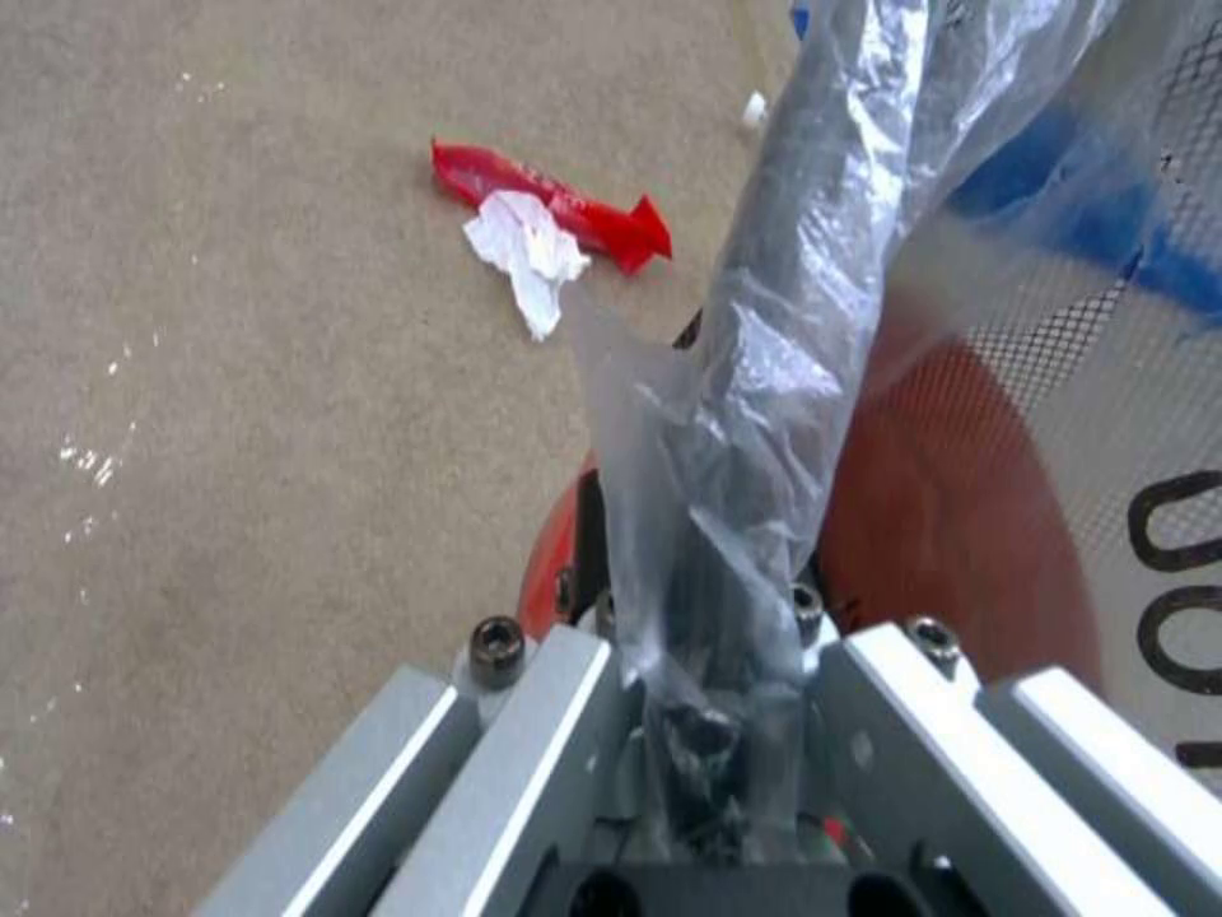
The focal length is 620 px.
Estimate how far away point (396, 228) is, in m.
0.527
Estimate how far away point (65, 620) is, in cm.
33.7
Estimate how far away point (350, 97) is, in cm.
56.2
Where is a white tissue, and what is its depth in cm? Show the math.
Position in the image: (516, 233)
Opposite edges: (506, 273), (566, 233)
Apparent span = √((566 − 506)² + (273 − 233)²) = 72 px
True span ≈ 6.6 cm
Depth = focal length × true span / apparent span = 620 × 6.6 / 72 = 56.8 cm
